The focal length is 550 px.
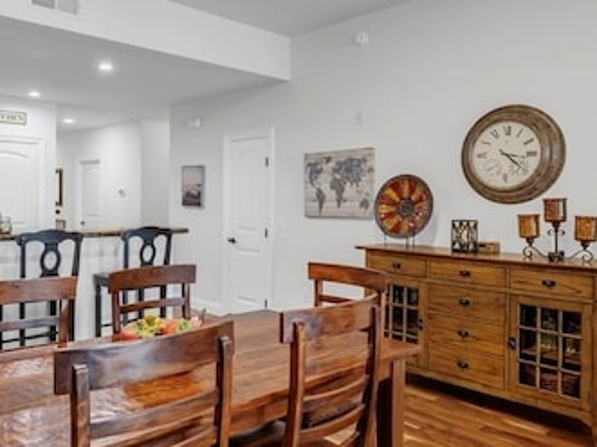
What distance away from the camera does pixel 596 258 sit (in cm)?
364

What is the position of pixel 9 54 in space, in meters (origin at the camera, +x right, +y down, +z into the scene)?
(-2.35, -1.37, 4.13)

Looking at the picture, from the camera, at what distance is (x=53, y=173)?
257 inches

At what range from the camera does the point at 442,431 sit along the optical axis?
131 inches

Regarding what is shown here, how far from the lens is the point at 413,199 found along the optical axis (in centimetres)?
434

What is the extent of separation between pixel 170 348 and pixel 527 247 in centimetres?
301

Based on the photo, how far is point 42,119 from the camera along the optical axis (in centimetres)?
641

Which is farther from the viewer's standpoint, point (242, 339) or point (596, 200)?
point (596, 200)

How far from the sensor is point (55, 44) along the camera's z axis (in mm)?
3789

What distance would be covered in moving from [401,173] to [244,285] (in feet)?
7.08

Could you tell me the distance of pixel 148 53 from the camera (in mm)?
4105

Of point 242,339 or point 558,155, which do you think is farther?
point 558,155

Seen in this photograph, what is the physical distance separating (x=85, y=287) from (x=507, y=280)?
2.97 m

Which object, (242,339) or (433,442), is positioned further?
(433,442)

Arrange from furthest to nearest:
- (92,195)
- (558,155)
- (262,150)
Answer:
(92,195)
(262,150)
(558,155)

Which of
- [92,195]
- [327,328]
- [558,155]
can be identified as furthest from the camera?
[92,195]

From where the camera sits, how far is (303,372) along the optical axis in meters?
1.60

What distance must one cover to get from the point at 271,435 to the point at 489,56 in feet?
10.3

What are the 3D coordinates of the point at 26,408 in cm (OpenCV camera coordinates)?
(-75, 51, 144)

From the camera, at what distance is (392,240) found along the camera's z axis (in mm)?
4568

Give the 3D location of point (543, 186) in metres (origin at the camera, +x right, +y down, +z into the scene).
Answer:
(1.58, -0.25, 3.82)

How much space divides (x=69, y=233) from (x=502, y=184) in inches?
120

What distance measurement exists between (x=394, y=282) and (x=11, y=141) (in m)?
4.78
